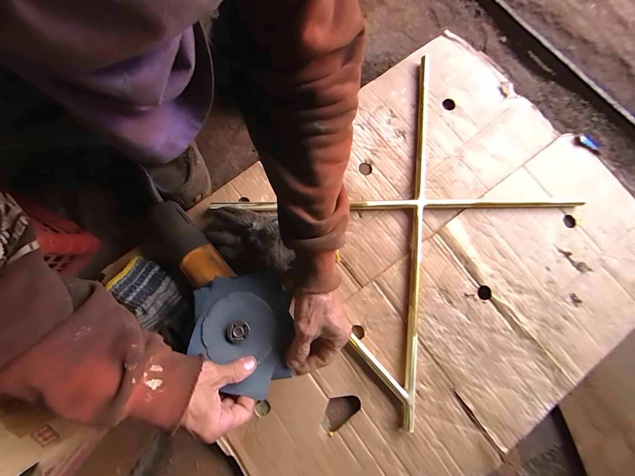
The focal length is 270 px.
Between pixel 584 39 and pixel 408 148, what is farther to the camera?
pixel 584 39

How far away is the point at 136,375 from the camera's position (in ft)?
0.86

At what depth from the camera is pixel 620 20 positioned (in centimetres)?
61.8

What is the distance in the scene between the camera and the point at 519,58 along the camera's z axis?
0.61 m

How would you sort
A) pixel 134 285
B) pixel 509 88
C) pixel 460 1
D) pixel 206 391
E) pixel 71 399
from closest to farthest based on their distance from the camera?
1. pixel 71 399
2. pixel 206 391
3. pixel 134 285
4. pixel 509 88
5. pixel 460 1

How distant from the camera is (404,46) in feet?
2.00

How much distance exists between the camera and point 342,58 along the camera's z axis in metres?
0.27

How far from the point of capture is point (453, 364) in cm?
44.9

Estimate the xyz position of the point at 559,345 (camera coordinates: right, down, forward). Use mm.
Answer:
(407, 181, 456)

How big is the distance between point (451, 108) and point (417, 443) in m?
0.59

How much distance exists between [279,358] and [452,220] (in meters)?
0.38

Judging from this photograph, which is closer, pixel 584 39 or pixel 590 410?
pixel 590 410

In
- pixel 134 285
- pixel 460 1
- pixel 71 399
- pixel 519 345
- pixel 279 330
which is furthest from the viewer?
pixel 460 1

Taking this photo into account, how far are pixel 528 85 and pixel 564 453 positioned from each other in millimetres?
701

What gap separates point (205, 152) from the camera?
1.795 ft

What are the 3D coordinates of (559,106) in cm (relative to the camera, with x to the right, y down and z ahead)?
(52.0, -28.3, 58.3)

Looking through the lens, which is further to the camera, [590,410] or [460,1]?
[460,1]

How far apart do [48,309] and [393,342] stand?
44.1 centimetres

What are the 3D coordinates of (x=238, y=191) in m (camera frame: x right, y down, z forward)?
(-0.143, -0.084, 0.492)

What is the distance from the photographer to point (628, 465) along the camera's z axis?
0.43 m

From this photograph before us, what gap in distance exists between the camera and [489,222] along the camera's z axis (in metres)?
0.50

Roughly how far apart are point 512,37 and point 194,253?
2.653 ft

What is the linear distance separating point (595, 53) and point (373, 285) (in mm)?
733
